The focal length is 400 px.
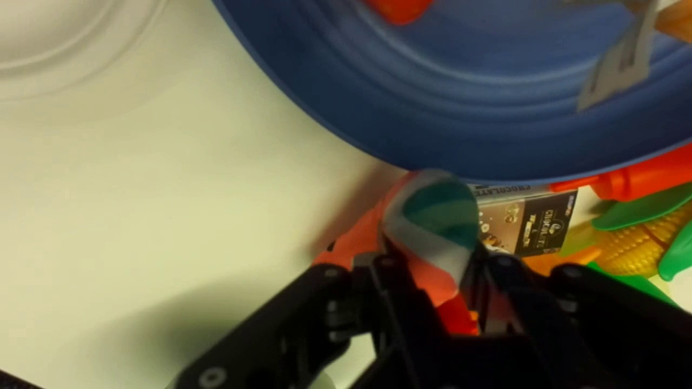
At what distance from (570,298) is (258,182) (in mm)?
146

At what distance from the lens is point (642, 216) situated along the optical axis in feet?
0.678

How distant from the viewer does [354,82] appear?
0.156m

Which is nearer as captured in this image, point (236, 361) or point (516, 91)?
point (236, 361)

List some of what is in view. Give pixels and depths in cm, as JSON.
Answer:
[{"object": "desk", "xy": [134, 188], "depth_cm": 20.0}, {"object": "blue plate", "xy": [346, 108], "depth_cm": 15.4}, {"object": "chocolate box", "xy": [532, 221], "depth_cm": 21.2}, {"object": "white plate", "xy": [71, 59], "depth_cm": 15.0}, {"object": "toy watermelon slice", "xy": [443, 214], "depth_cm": 14.2}]

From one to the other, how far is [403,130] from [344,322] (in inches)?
3.29

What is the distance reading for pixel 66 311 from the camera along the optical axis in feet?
0.856

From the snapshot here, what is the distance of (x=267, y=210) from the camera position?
216mm

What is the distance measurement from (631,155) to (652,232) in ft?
0.238

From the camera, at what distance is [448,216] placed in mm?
142

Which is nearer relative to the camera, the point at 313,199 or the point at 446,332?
the point at 446,332

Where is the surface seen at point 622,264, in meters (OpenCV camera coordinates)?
(0.154, 0.039, 0.223)

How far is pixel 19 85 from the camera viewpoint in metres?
0.153

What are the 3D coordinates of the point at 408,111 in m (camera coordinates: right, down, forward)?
(0.026, -0.035, 0.167)

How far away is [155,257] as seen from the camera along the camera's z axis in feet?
0.766

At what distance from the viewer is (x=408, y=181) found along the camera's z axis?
0.506 feet

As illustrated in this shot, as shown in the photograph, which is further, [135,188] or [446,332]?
[135,188]

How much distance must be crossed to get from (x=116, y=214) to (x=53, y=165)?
0.121 feet
